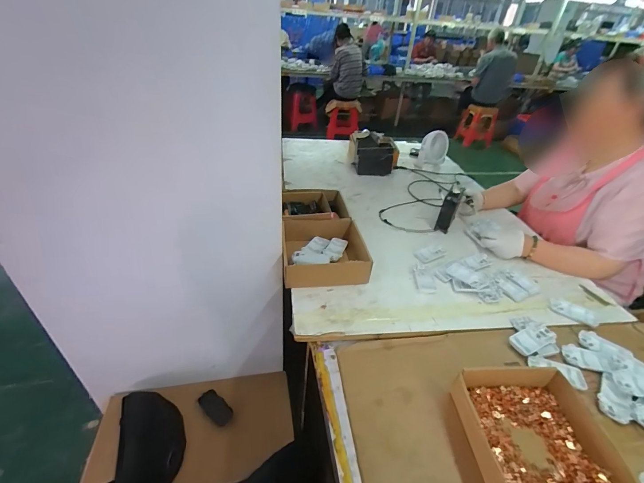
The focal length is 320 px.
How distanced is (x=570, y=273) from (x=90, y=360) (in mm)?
1281

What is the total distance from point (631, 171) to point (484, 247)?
0.391m

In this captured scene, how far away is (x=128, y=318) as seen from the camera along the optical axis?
794 mm

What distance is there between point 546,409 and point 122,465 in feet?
2.914

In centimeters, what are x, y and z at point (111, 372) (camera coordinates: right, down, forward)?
(-57.0, 35.3, 85.7)

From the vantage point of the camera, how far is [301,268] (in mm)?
718

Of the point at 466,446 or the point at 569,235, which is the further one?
the point at 569,235

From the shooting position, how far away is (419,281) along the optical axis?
30.89 inches

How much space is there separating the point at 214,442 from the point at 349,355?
1.674ft

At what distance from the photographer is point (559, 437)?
50.5cm

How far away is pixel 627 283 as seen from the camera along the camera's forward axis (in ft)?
2.925

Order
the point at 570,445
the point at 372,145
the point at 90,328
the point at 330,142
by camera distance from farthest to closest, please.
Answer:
1. the point at 330,142
2. the point at 372,145
3. the point at 90,328
4. the point at 570,445

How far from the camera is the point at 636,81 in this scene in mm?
793

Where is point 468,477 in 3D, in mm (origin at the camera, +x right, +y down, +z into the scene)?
(217, 349, 470)

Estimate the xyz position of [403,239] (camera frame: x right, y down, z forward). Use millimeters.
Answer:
(241, -6, 937)

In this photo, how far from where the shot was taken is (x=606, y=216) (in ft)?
2.735

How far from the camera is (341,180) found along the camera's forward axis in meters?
1.222

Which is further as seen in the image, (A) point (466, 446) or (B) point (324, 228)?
(B) point (324, 228)

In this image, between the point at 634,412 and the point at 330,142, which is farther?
the point at 330,142

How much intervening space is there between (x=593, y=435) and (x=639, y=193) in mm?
629

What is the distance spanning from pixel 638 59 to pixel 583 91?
0.130 metres

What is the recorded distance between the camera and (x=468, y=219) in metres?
1.054

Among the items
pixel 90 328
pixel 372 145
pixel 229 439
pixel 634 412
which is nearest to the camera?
pixel 634 412
